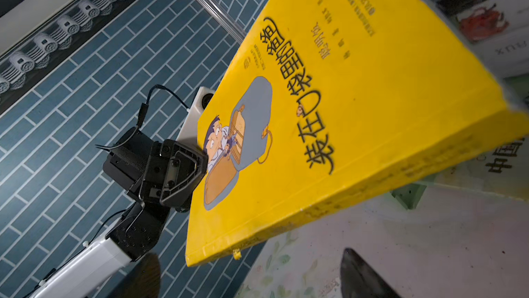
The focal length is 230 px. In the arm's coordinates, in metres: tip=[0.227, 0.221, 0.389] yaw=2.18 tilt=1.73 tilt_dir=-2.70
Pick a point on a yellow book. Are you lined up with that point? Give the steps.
Yellow book: pixel (356, 100)
Spot straight below the gripper: below the image
Error right in the image ≈ 0.074 m
Error up in the image ≈ 0.010 m
Image right, in the arm's axes = (cos(yaw), sin(yaw)) = (cos(2.18), sin(2.18)) = (-0.572, 0.820)
Image up, in the arm's axes = (-sin(yaw), cos(yaw)) = (-0.820, -0.572)
Move = error right × image right + error up × image up = 0.074 × (-0.572, 0.820) + 0.010 × (-0.820, -0.572) = (-0.051, 0.055) m
Target = tip + move = (0.227, 0.221) + (-0.051, 0.055) = (0.176, 0.276) m
Length of the move = √((-0.051)² + 0.055²) = 0.075 m
Lined up (within 0.02 m)? 0.075 ≥ 0.02, so no
